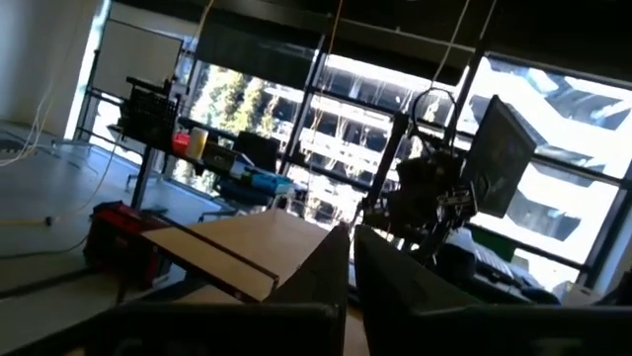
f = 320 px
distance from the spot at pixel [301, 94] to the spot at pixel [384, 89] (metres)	0.90
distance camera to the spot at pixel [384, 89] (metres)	3.35
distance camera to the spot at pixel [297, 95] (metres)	3.56
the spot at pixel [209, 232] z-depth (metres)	0.49
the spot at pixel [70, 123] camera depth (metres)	4.08
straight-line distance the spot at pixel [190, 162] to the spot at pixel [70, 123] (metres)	2.91
